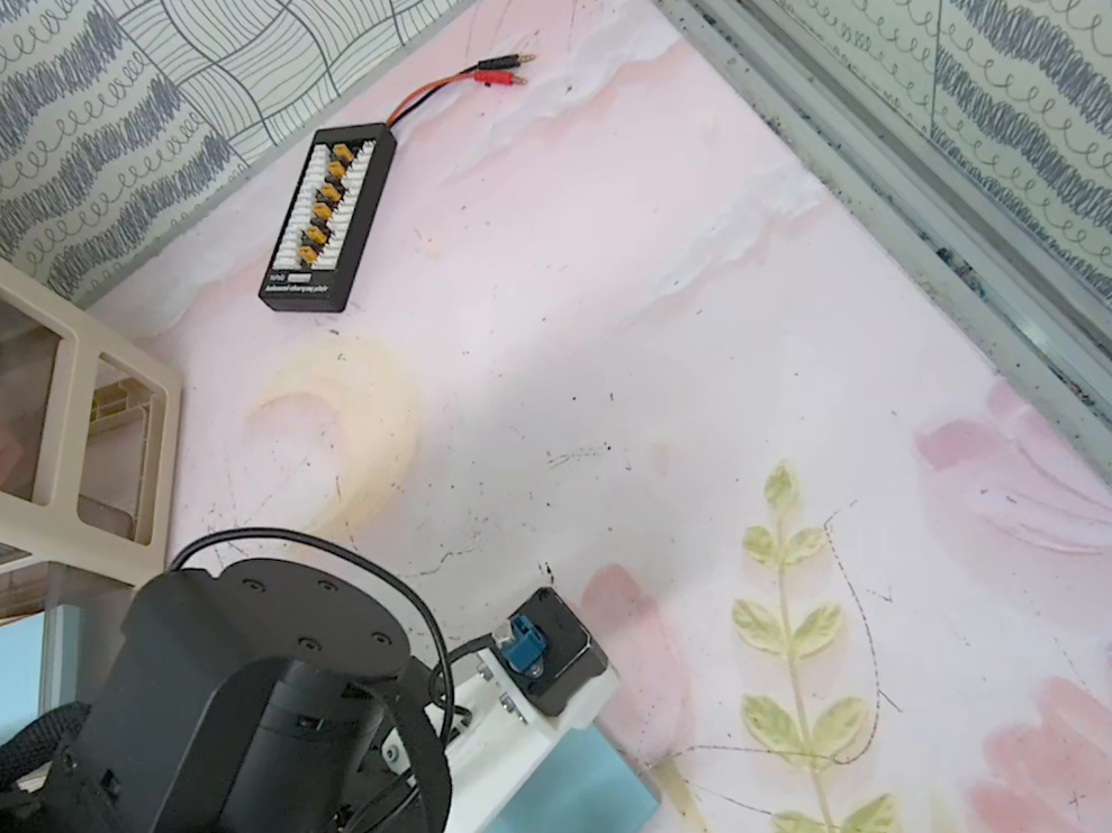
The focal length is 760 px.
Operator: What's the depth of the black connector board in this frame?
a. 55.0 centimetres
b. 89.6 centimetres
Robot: a.
